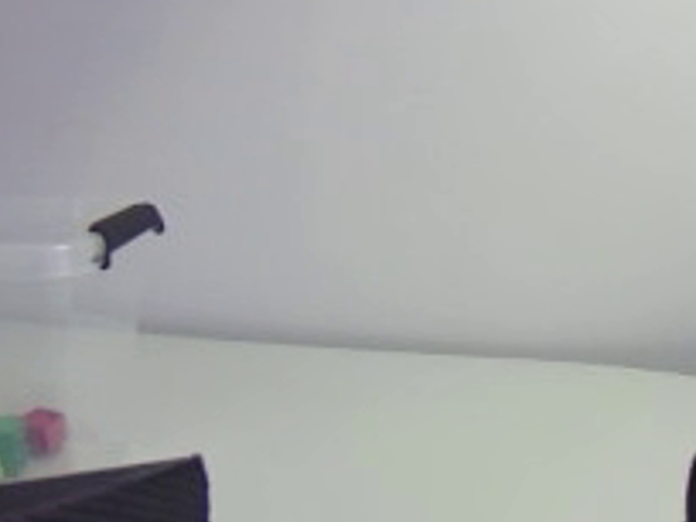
1. How far is the point at column 530, row 387 from where the picture was taken?
It's 70.4 cm away.
2. What is the depth separation between the point at column 32, row 209 and the point at column 551, row 175, the farther of the two?
Something like 22.4 cm.
3. Let me know the depth of the point at column 329, row 192.
Approximately 79.7 cm.
4. Give me the depth of the point at column 373, row 493.
Estimated at 50.0 cm.
5. How far is the point at column 220, row 510 from where the picture was taken?
47.4 cm.
